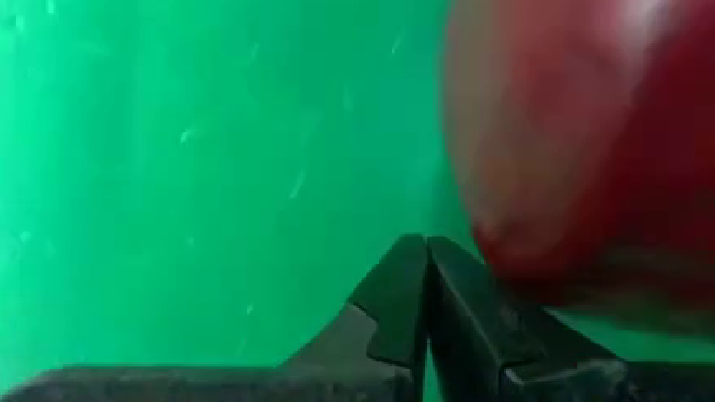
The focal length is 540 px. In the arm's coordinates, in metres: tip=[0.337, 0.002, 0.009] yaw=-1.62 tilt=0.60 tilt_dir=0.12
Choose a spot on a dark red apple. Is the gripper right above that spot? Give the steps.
Dark red apple: at (677, 56)
Going straight down, the gripper lands at: (434, 267)
Gap right in the picture ≈ 0.034 m
Gap up in the picture ≈ 0.023 m
Picture right, in the arm's axes = (cos(yaw), sin(yaw)) = (cos(-1.62), sin(-1.62)) = (-0.049, -0.999)
Picture up, in the arm's axes = (-sin(yaw), cos(yaw)) = (0.999, -0.049)
Move = gap right × picture right + gap up × picture up = 0.034 × (-0.049, -0.999) + 0.023 × (0.999, -0.049) = (0.021, -0.035) m
Goal = tip + move = (0.337, 0.002) + (0.021, -0.035) = (0.358, -0.033) m
Distance to move = √(0.021² + (-0.035)²) = 0.041 m
Lined up (within 0.02 m)? 0.041 ≥ 0.02, so no
